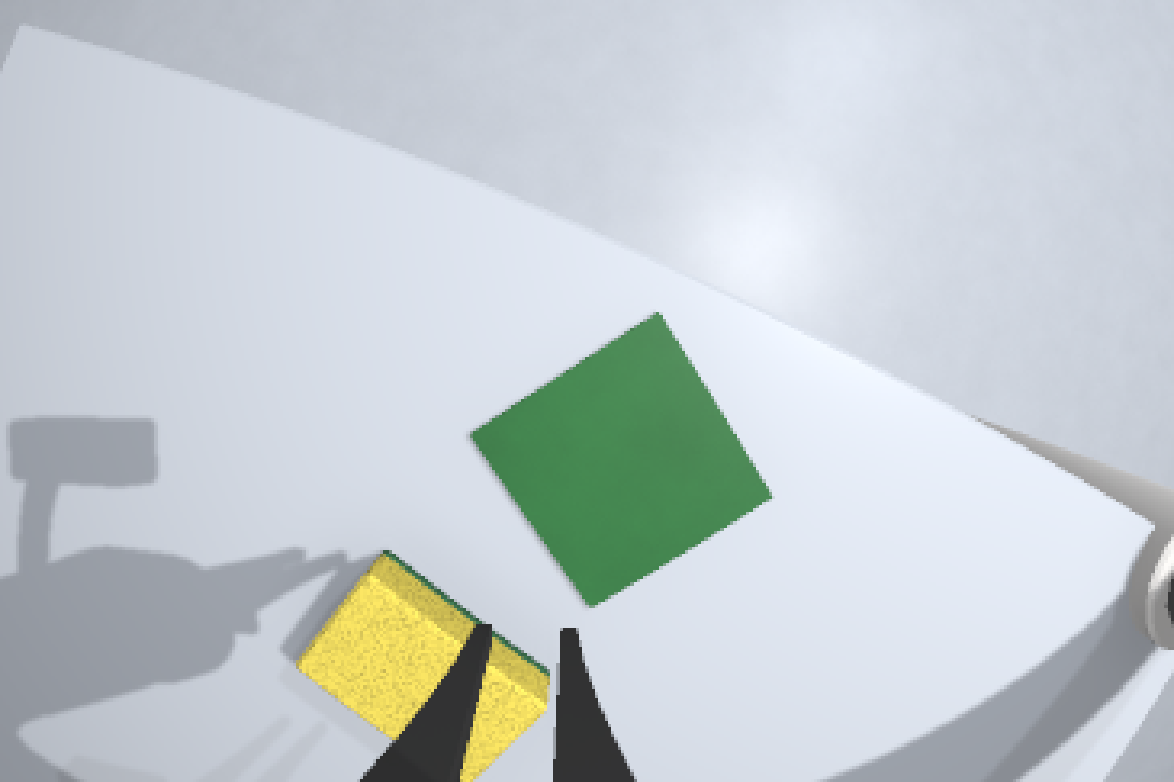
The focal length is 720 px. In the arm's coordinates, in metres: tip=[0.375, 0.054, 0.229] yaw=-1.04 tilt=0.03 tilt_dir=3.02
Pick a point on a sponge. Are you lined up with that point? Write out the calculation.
Sponge: at (413, 651)
Where the gripper would land: (556, 471)
Gap right in the image ≈ -0.060 m
Gap up in the image ≈ -0.076 m
Image right, in the arm's axes = (cos(yaw), sin(yaw)) = (cos(-1.04), sin(-1.04)) = (0.506, -0.862)
Image up, in the arm's axes = (-sin(yaw), cos(yaw)) = (0.862, 0.506)
Move = gap right × image right + gap up × image up = -0.060 × (0.506, -0.862) + (-0.076) × (0.862, 0.506) = (-0.096, 0.013) m
New position = tip + move = (0.375, 0.054) + (-0.096, 0.013) = (0.279, 0.067) m
Length of the move = √((-0.096)² + 0.013²) = 0.097 m
Lined up (within 0.02 m)? 0.097 ≥ 0.02, so no
